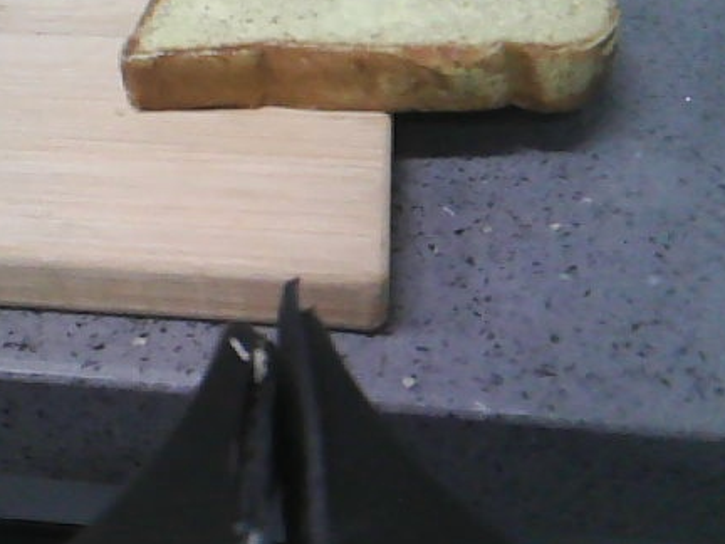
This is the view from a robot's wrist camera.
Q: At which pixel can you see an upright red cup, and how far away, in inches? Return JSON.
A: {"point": null, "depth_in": null}
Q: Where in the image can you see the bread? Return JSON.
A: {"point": [373, 9]}
